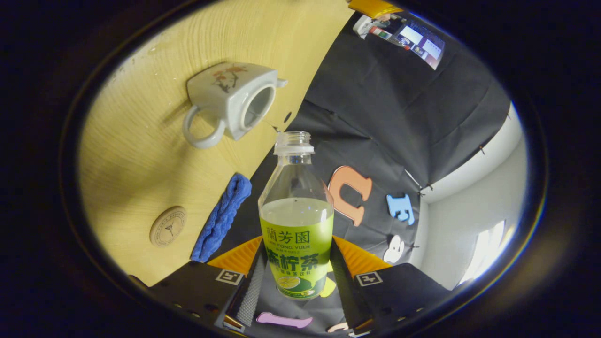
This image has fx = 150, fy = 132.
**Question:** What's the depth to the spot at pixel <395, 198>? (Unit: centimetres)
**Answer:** Approximately 74.8 centimetres.

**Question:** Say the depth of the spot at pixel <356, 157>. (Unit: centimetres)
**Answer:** Its depth is about 69.2 centimetres.

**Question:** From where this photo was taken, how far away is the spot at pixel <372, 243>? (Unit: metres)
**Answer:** Somewhere near 0.728 metres.

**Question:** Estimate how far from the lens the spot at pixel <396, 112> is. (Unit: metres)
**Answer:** I'd estimate 0.668 metres.

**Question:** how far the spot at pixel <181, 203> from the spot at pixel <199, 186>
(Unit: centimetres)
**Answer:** It's about 4.7 centimetres.

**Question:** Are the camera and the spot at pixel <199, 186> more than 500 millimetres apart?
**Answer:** No

